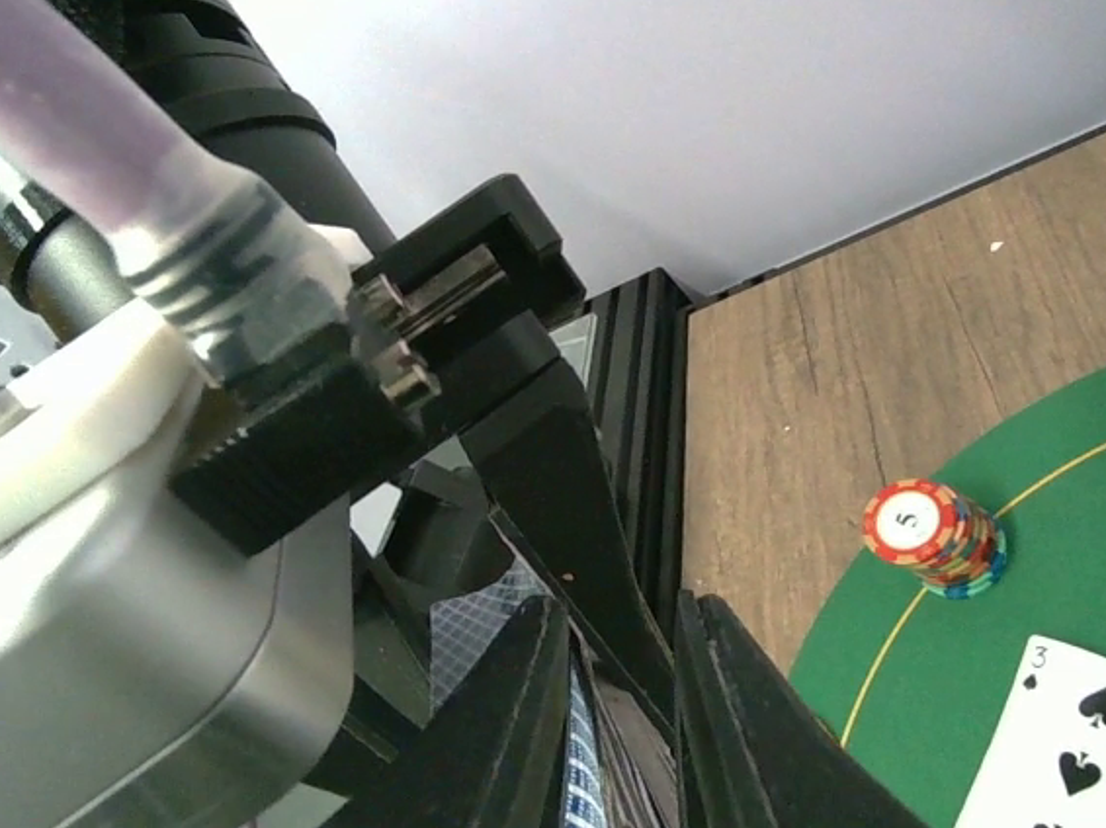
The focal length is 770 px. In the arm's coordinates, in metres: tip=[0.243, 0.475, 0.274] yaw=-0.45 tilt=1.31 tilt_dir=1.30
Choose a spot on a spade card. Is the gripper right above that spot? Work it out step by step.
Spade card: at (1077, 705)
Going straight down, the gripper lands at: (624, 640)
Error right in the picture ≈ 0.033 m
Error up in the picture ≈ 0.070 m, after correcting for the viewing angle (in raw pixels, the point is below the landing spot)
Picture right, in the arm's axes = (cos(yaw), sin(yaw)) = (cos(-0.45), sin(-0.45)) = (0.900, -0.435)
Picture up, in the arm's axes = (-sin(yaw), cos(yaw)) = (0.435, 0.900)
Move = error right · picture right + error up · picture up = 0.033 · (0.900, -0.435) + 0.070 · (0.435, 0.900) = (0.060, 0.049) m
New position = tip + move = (0.243, 0.475) + (0.060, 0.049) = (0.303, 0.524) m
Length of the move = √(0.060² + 0.049²) = 0.077 m
Lined up (within 0.02 m)? 0.077 ≥ 0.02, so no
